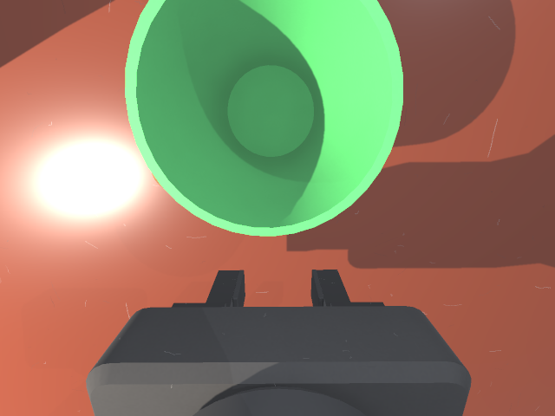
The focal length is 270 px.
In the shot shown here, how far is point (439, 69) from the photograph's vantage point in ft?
0.47

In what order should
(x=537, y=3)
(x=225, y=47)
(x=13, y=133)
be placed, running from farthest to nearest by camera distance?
(x=13, y=133)
(x=537, y=3)
(x=225, y=47)

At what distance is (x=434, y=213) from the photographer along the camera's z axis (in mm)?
172

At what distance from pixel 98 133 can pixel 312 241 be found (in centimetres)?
14.5

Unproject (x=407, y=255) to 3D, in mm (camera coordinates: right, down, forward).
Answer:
(88, 32, 181)

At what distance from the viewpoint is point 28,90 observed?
0.15m

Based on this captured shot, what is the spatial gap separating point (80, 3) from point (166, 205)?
111 millimetres

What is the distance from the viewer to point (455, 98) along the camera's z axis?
149 mm

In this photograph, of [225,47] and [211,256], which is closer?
[225,47]

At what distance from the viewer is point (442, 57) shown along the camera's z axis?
14.3cm

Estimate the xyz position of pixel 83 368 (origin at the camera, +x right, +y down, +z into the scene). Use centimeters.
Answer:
(-15.5, 12.9, 21.4)

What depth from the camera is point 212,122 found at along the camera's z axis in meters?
0.13

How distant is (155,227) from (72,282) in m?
0.08

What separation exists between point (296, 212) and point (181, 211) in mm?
104

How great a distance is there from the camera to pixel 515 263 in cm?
18.3

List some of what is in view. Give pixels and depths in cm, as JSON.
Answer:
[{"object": "cup", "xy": [264, 107], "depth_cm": 14.7}]

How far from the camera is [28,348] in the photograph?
208 millimetres

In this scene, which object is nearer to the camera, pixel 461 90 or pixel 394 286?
pixel 461 90
